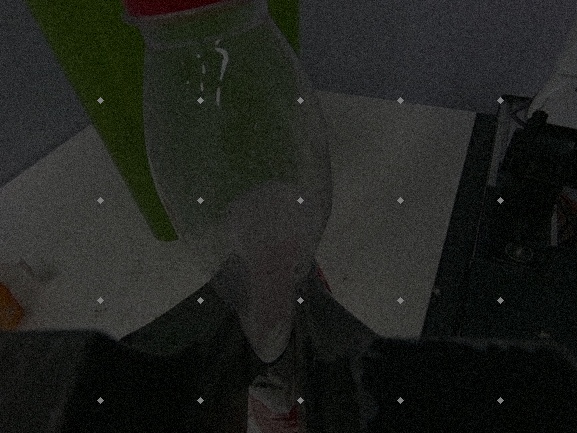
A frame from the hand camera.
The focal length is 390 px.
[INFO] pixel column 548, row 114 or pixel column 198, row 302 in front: pixel column 198, row 302
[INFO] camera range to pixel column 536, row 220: 49 centimetres
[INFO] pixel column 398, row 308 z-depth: 43 centimetres
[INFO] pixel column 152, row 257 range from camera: 52 centimetres
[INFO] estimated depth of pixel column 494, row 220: 50 centimetres
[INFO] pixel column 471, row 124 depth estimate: 68 centimetres
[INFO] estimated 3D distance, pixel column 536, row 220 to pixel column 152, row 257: 49 centimetres
